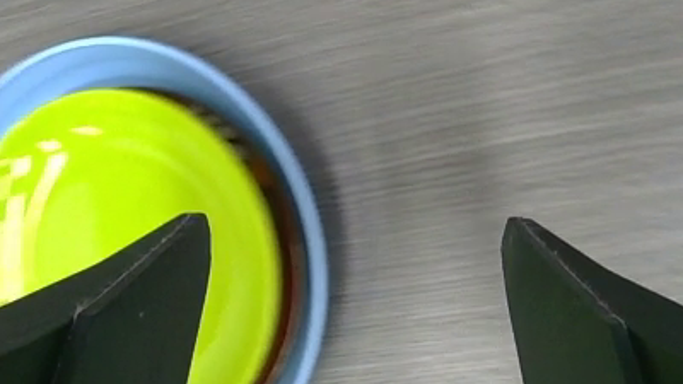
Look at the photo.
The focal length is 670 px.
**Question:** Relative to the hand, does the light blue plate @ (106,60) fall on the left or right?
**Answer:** Left

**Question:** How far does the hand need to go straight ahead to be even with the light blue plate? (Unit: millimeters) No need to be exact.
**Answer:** About 134mm

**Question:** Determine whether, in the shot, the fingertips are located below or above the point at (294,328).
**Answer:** Above

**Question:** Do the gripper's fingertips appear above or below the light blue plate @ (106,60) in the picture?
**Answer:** Below

